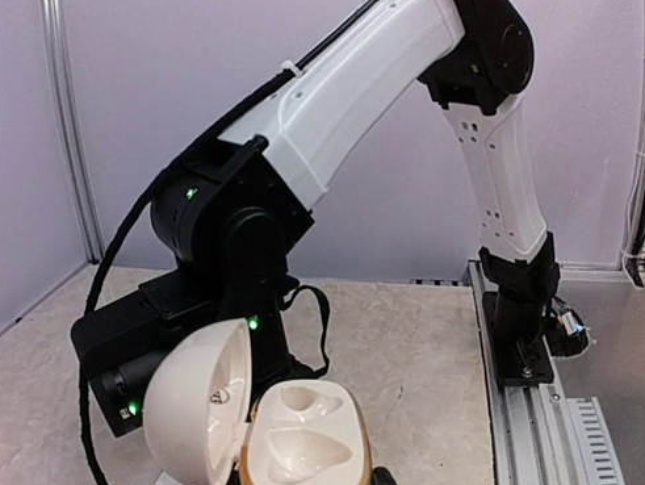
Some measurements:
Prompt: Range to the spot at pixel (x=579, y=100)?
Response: 62.0 centimetres

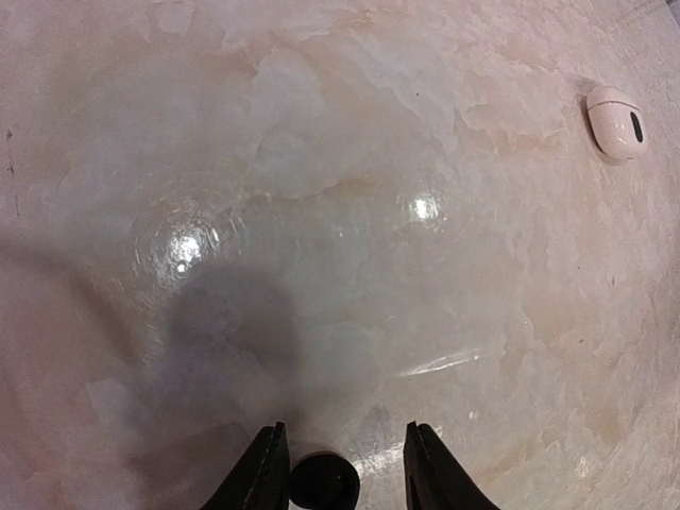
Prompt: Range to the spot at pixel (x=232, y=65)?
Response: 11.3 centimetres

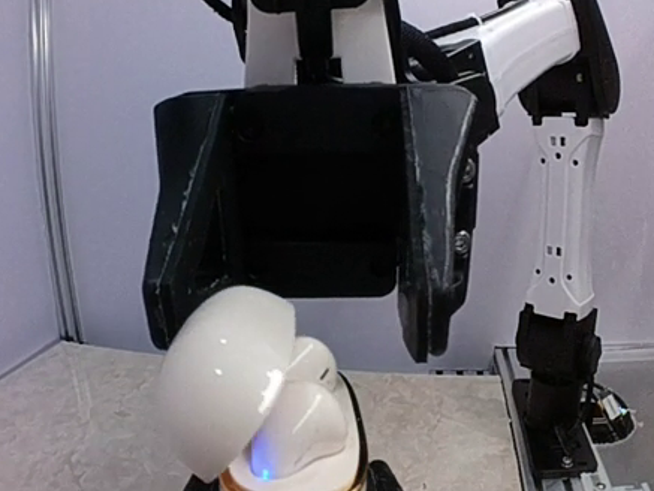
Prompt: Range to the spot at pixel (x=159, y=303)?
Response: 9.5 centimetres

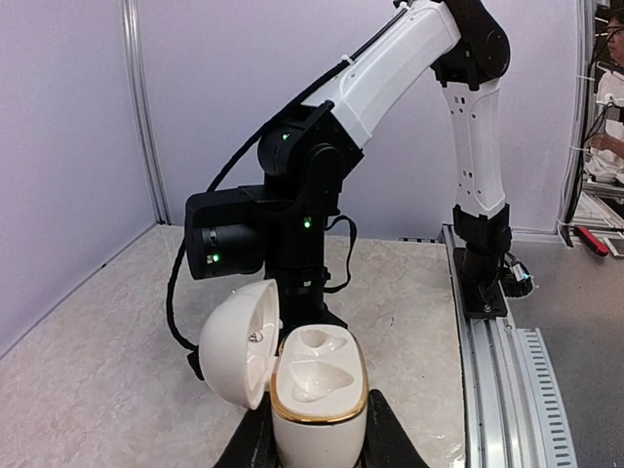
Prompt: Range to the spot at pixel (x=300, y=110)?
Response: 27.8 centimetres

